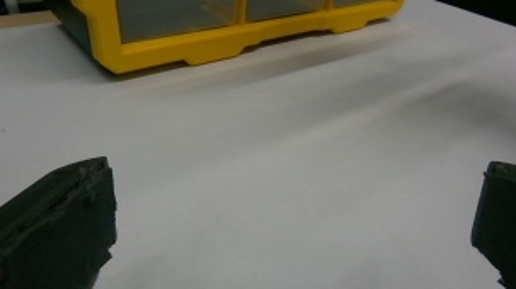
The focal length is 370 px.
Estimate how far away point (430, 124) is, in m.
0.293
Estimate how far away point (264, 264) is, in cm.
17.5
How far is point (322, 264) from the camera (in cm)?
17.9
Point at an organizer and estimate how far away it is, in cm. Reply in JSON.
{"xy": [152, 11], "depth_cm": 28.8}
